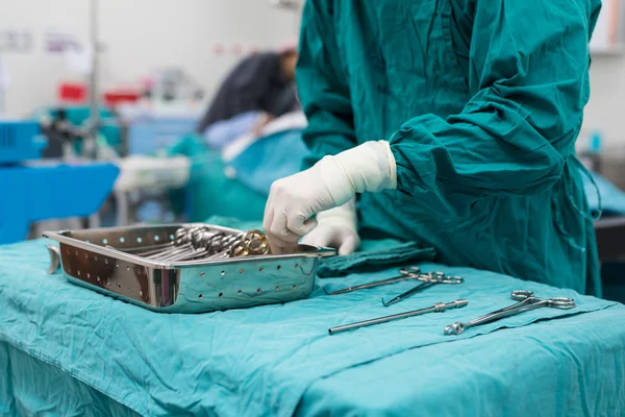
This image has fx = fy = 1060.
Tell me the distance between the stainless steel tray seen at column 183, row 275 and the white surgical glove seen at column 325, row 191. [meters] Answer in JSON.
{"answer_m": 0.26}
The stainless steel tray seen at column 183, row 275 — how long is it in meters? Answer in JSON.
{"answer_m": 0.37}
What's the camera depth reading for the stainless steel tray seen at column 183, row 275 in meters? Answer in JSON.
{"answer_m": 1.48}
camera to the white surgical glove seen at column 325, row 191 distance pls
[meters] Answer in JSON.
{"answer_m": 1.60}
